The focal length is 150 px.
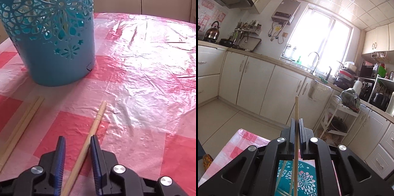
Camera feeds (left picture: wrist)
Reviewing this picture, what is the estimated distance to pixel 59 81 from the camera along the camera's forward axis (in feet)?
0.60

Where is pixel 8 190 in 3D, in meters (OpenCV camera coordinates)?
(-0.044, 0.047, 0.056)

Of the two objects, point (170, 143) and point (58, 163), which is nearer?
point (58, 163)

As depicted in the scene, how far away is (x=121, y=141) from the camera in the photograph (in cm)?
12.8

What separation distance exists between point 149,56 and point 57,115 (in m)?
0.16

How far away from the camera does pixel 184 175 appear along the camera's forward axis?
3.83 inches

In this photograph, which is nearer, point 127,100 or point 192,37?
point 127,100

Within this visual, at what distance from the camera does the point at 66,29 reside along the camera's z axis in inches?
5.41

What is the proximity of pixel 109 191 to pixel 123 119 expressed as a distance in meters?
0.09

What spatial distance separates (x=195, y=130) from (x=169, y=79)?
76 mm

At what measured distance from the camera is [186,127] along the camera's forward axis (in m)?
0.13

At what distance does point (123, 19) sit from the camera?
1.086 ft

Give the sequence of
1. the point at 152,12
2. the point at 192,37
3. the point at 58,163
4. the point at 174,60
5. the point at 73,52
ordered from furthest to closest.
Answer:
1. the point at 152,12
2. the point at 192,37
3. the point at 174,60
4. the point at 73,52
5. the point at 58,163

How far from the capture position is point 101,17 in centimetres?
35.0

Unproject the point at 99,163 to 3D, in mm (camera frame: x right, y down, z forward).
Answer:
(2, 38, 84)

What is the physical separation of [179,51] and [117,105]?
16.1 centimetres

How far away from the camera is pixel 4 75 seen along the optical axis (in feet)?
0.73

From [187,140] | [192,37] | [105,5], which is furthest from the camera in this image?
[105,5]

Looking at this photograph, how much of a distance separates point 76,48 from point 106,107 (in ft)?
0.24

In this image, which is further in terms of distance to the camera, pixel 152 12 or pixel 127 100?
pixel 152 12

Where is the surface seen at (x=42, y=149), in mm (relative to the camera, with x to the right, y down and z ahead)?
(-50, 47, 127)

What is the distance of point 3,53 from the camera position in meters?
0.28

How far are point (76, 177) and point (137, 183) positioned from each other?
59mm
